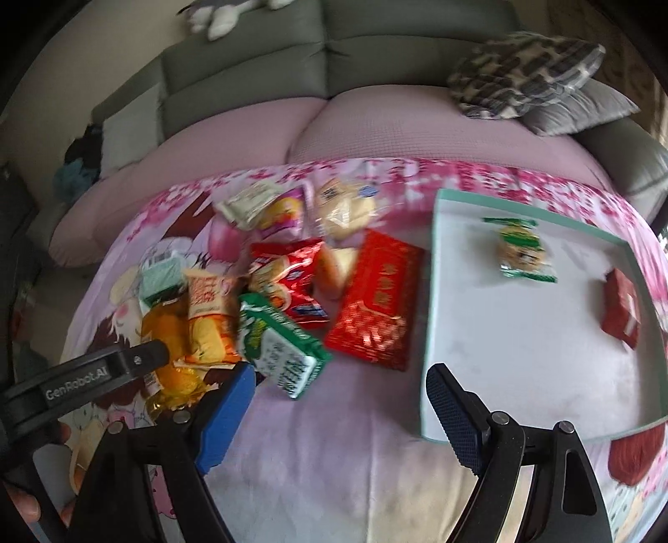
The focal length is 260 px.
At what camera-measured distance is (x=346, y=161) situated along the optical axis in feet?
1.109

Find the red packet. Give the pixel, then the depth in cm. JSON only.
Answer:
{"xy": [375, 301], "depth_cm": 18.5}

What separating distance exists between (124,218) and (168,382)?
642 millimetres

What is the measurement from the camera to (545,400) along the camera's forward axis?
134 millimetres

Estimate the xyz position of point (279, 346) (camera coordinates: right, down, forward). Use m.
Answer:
(-0.036, 0.032, 0.153)

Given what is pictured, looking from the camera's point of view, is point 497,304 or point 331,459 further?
point 497,304

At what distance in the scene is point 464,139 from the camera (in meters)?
0.338

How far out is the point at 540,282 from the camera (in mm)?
186

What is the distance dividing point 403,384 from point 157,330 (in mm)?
195

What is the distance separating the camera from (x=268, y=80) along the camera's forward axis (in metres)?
0.647

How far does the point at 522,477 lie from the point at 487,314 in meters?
0.133

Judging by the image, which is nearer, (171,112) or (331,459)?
(331,459)

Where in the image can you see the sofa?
[250, 62]

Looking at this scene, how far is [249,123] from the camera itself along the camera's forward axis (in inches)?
21.78

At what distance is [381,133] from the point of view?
0.377 metres

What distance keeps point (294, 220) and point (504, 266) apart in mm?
179

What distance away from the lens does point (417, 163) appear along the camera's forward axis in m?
0.315

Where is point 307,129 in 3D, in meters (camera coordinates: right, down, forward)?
(-0.071, -0.377, 0.496)

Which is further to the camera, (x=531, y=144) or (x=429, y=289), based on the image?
(x=531, y=144)
